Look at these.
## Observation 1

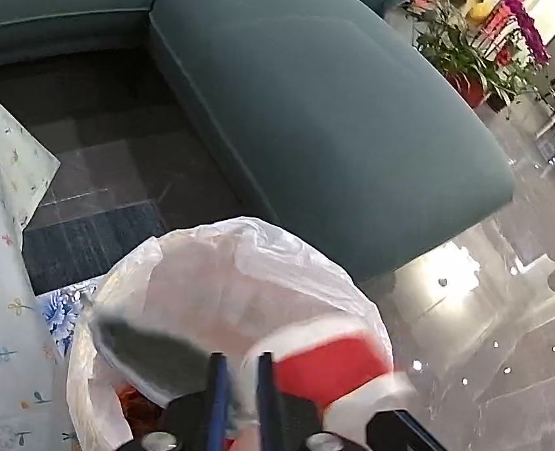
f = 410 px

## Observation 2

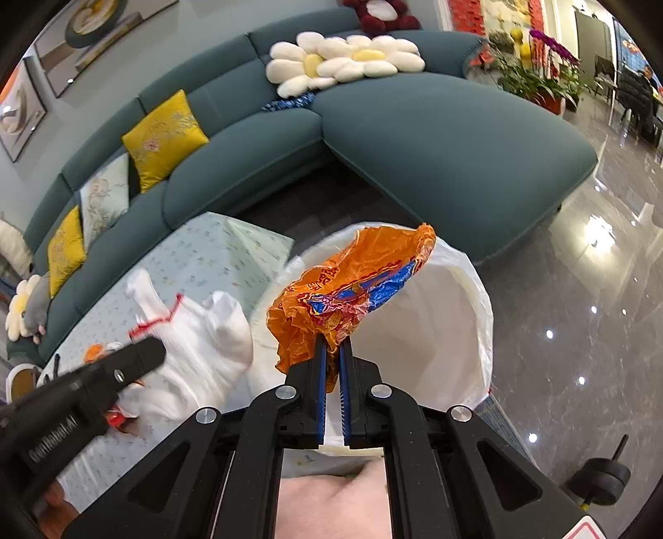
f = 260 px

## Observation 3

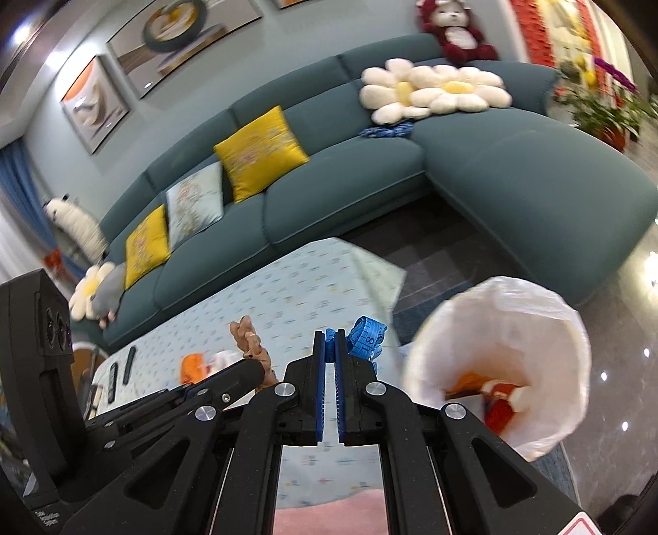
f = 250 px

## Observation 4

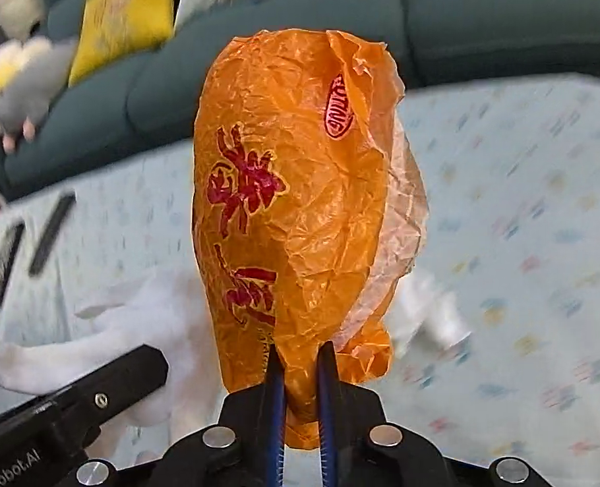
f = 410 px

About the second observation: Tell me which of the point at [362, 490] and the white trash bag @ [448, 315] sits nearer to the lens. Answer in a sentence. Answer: Comparing the point at [362, 490] with the white trash bag @ [448, 315], the nearer to the camera is the point at [362, 490].
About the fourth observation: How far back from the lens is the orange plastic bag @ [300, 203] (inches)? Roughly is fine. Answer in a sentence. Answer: The distance from the camera to the orange plastic bag @ [300, 203] is 4 in.
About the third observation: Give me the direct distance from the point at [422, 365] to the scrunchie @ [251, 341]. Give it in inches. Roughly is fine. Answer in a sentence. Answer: The Euclidean distance from the point at [422, 365] to the scrunchie @ [251, 341] measures 9 in.
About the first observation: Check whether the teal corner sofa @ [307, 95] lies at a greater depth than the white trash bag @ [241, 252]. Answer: Yes.
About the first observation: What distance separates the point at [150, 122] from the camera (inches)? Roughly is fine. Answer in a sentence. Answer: The camera is separated from the point at [150, 122] by 40 in.
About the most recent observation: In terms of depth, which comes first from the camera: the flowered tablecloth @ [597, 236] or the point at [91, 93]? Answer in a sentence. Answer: Out of the flowered tablecloth @ [597, 236] and the point at [91, 93], closest to the camera is the flowered tablecloth @ [597, 236].
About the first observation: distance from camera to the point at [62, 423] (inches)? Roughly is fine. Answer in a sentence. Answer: Seen from the camera, the point at [62, 423] lies at a depth of 9 in.
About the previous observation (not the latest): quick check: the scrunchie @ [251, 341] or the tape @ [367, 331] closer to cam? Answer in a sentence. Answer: The nearer to the camera, of the scrunchie @ [251, 341] and the tape @ [367, 331], is the tape.
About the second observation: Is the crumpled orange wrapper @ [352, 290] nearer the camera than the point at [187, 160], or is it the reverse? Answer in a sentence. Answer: Of the point at [187, 160] and the crumpled orange wrapper @ [352, 290], the one nearer the lens is the crumpled orange wrapper @ [352, 290].
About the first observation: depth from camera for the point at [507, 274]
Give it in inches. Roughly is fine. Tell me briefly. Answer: The scene depth at the point at [507, 274] is 58 in.
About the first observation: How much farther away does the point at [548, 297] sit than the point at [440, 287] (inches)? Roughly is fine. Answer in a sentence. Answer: From the camera, the point at [548, 297] is more distant than the point at [440, 287] by 16 in.
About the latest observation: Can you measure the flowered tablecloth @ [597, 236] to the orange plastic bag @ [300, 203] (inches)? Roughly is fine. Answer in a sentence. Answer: The flowered tablecloth @ [597, 236] and the orange plastic bag @ [300, 203] are 11 in apart.
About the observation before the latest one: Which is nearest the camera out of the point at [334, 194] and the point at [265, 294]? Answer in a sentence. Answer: In the comparison between the point at [334, 194] and the point at [265, 294], the closer to the camera is the point at [265, 294].
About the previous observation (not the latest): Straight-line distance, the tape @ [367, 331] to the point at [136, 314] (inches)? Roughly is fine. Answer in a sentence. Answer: The straight-line distance between the tape @ [367, 331] and the point at [136, 314] is 57 in.
